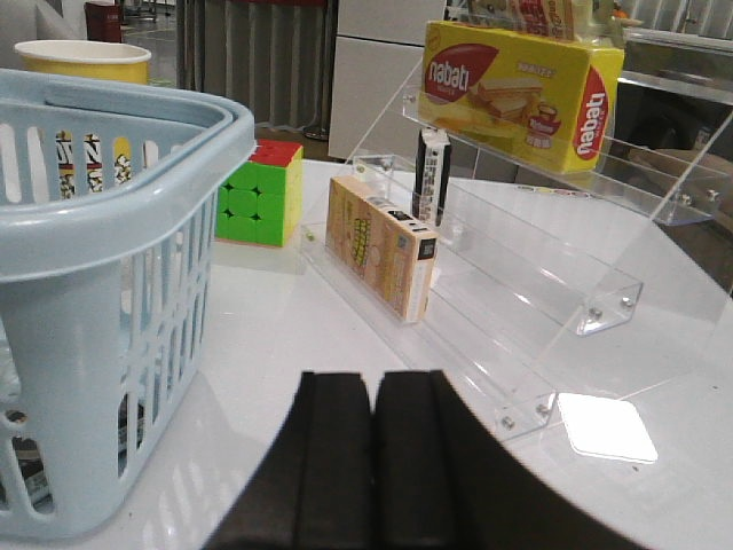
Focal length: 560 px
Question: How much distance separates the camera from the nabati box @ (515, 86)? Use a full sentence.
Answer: The depth of the nabati box @ (515, 86) is 0.454m.

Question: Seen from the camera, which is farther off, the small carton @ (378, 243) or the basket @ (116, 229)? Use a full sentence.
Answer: Of the small carton @ (378, 243) and the basket @ (116, 229), the camera is farther from the small carton.

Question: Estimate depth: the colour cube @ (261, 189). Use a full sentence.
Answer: The photo places the colour cube @ (261, 189) at a depth of 0.571m.

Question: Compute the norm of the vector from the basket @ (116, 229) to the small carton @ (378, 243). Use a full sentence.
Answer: As the crow flies, the basket @ (116, 229) to the small carton @ (378, 243) is 0.321m.

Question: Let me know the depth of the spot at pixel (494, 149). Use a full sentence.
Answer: The distance between the lens and the spot at pixel (494, 149) is 0.488m.

